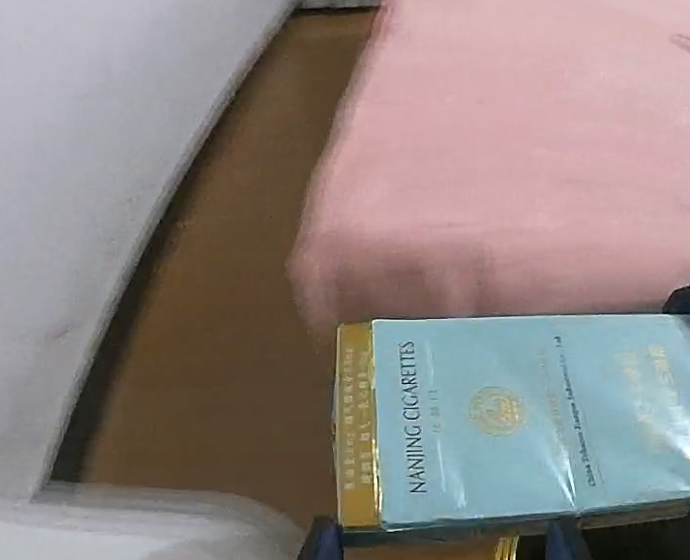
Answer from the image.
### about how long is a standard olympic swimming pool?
an olympic swimming pool is 50 metres long.

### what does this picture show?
it shows a light blue cigarette pack near a gripper, with a large pink surface and a brown floor behind it.

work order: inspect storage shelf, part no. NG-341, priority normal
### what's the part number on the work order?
it's NG-341.

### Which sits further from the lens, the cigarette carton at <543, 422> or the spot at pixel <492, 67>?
the spot at pixel <492, 67>

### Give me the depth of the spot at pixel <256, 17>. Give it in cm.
215.2 cm

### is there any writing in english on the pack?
yes, there's english writing on it.

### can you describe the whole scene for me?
a light blue and gold cigarette pack sits in the lower right, close to the camera, with dark gripper tips at the bottom edge. behind it is a big pink surface with a rounded corner, next to a strip of brown floor. there's a pale white-grey surface along the left side and another whitish shape at the bottom left.

